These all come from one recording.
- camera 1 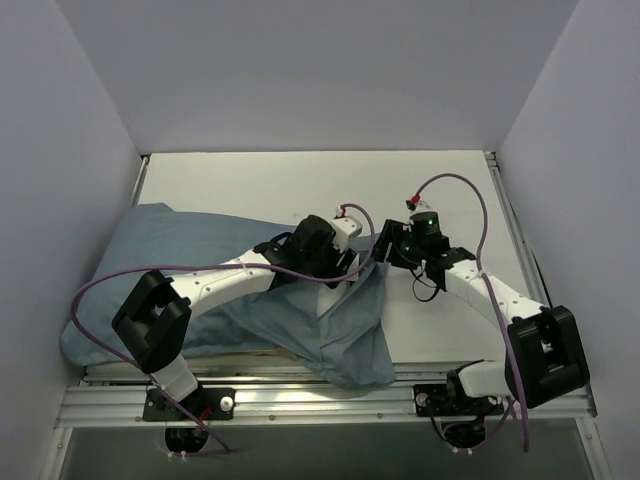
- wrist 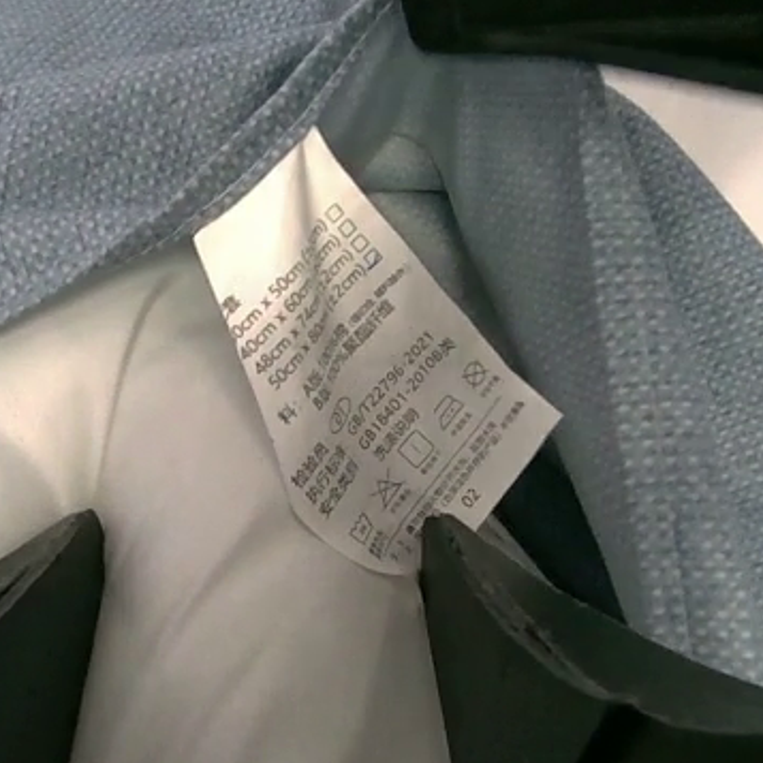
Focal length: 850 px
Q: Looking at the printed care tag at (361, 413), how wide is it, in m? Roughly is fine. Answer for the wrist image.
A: 0.04 m
